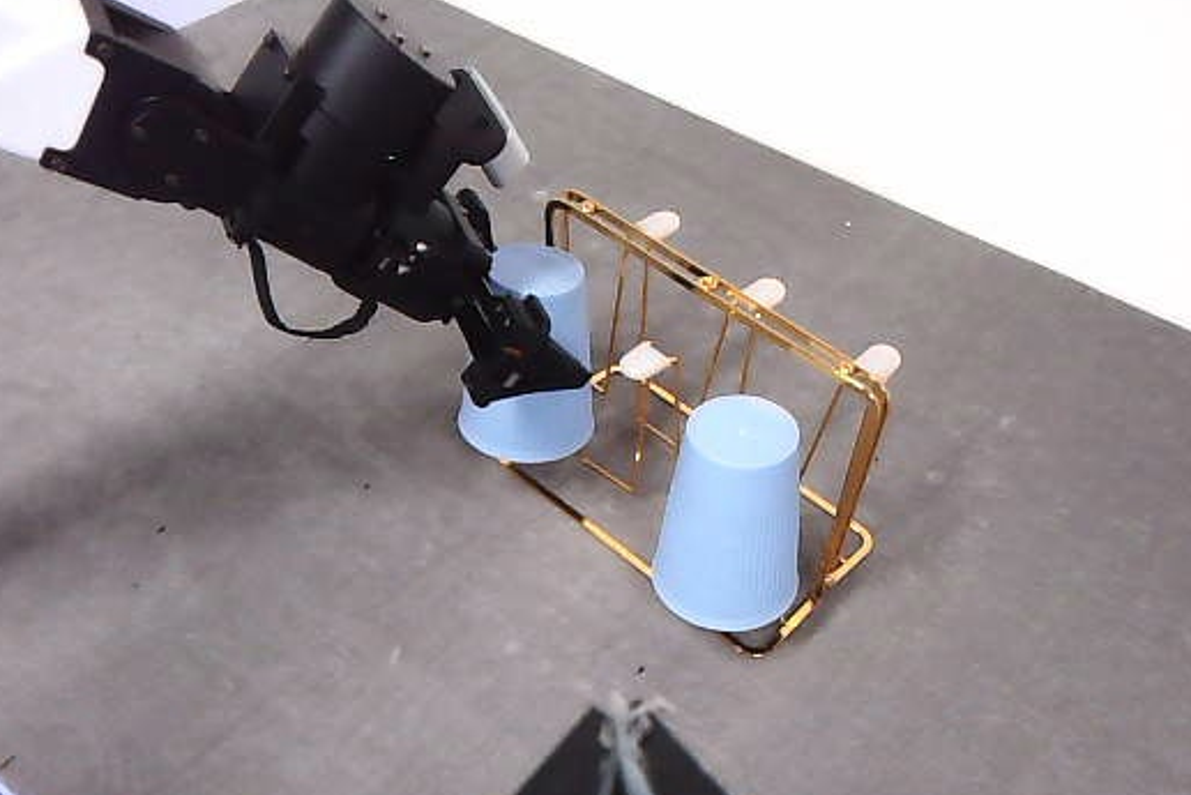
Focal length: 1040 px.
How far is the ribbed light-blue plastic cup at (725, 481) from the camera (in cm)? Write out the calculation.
Real size ≈ 12.5 cm
Edges: (725, 397), (725, 630)
Size in the image = 630 − 397 = 233 px
Depth = focal length × real size / size in the image = 1040 × 12.5 / 233 = 55.8 cm
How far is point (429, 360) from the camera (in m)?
0.73
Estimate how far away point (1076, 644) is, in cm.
61.9
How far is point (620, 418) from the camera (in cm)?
70.8
